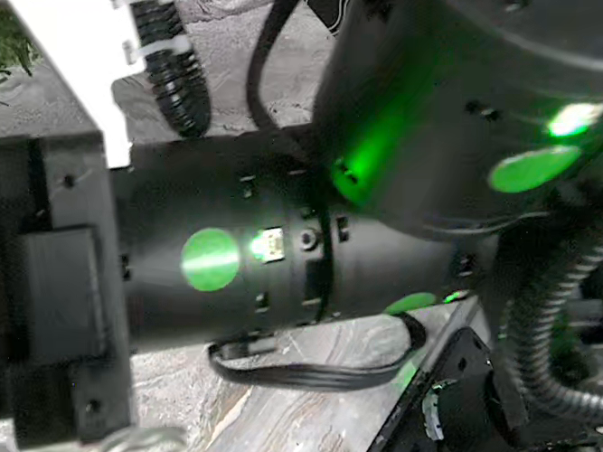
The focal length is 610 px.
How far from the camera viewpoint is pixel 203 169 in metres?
0.16

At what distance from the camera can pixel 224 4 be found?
658 millimetres

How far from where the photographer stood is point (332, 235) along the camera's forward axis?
0.16 meters

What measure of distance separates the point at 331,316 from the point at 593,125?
0.250ft

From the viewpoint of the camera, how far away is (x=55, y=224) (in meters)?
0.13

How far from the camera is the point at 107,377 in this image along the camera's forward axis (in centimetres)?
13.8

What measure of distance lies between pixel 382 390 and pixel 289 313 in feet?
1.36

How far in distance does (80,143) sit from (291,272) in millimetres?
62

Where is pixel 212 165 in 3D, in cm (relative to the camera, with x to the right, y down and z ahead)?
(-2.4, -1.5, 15.8)

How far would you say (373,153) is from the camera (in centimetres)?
14.1

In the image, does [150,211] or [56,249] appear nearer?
[56,249]

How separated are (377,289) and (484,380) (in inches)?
15.80

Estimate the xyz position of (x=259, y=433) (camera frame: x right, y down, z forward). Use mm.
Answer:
(-36, 143, 468)

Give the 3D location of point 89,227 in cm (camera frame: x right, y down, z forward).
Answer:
(-4.9, 0.0, 13.2)

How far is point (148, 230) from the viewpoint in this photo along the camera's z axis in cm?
14.7

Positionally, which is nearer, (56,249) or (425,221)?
(56,249)

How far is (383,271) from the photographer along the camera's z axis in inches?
6.58

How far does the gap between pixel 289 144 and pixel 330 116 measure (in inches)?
0.85

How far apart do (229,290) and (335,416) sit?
0.39 metres

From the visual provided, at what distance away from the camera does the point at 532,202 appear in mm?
147
